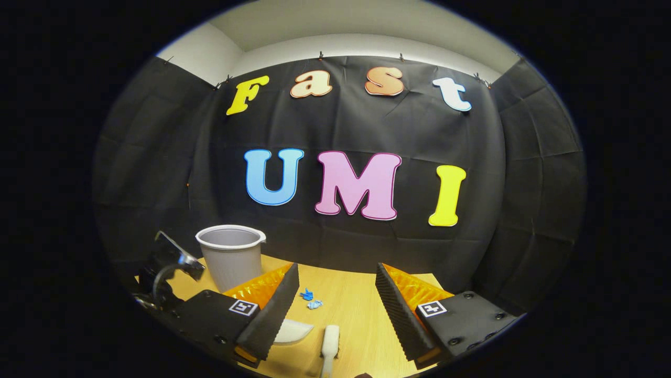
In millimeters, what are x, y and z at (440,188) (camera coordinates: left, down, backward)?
(-465, -25, -653)

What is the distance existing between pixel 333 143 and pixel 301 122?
229mm

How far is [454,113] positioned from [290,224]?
1076mm

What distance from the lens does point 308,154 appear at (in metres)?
0.771

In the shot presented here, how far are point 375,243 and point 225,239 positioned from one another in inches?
24.70

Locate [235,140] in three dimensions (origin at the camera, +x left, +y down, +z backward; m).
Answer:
(0.622, -0.367, -0.850)

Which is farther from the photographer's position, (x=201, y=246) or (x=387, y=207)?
(x=387, y=207)

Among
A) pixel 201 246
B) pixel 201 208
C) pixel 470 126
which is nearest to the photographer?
pixel 201 246

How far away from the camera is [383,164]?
70.0 centimetres

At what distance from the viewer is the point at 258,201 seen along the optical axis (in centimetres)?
83.4

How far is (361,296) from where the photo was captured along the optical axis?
1.690ft

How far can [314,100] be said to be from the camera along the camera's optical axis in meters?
0.758

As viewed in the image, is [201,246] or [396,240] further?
[396,240]

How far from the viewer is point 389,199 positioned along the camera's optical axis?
701 millimetres

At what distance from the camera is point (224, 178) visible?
2.883ft

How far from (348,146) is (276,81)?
0.737 meters

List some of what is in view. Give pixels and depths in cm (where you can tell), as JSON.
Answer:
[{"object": "dustpan", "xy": [291, 331]}, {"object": "trash", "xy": [309, 297], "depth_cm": 47.7}, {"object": "broom", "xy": [328, 341]}, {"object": "bin", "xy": [231, 254], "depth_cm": 34.4}]

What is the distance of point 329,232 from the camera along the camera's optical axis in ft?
2.501
